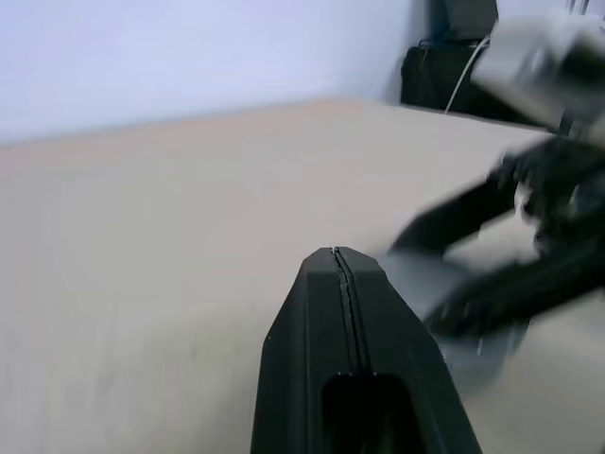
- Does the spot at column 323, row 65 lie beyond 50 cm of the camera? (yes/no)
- yes
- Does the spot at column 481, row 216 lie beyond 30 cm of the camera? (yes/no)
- no
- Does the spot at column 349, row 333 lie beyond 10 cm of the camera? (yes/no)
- no
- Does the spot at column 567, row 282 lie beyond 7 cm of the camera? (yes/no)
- yes
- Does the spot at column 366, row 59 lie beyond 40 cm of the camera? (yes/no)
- yes
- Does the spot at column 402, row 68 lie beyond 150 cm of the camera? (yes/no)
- no
